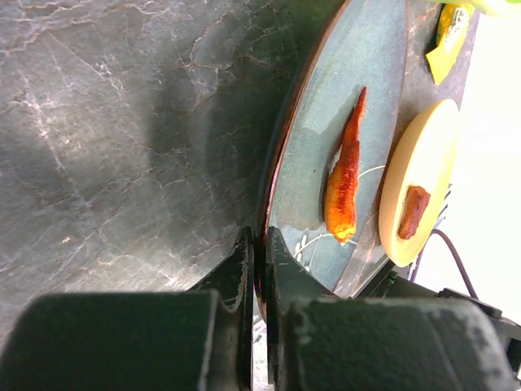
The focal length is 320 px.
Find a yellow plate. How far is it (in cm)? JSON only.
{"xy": [422, 160], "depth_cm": 40.0}
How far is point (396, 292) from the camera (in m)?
0.395
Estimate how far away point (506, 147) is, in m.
0.517
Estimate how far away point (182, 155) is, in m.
0.146
